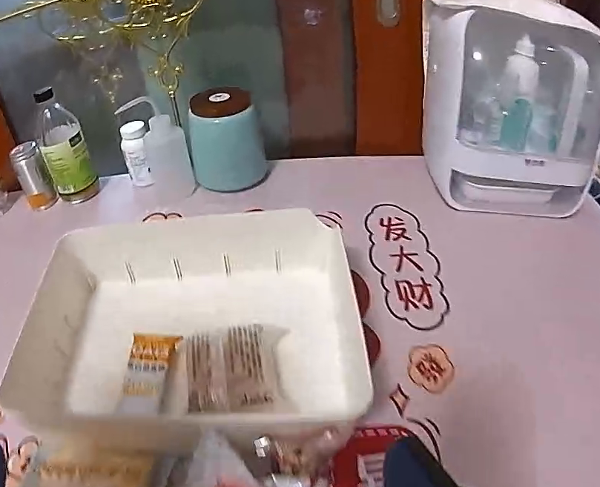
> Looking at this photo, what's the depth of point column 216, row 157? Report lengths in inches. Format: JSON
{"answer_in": 24.6}
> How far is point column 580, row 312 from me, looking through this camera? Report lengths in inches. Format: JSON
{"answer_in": 19.1}
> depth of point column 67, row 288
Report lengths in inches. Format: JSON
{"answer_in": 17.9}
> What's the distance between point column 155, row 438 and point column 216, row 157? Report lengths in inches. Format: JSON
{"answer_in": 16.2}
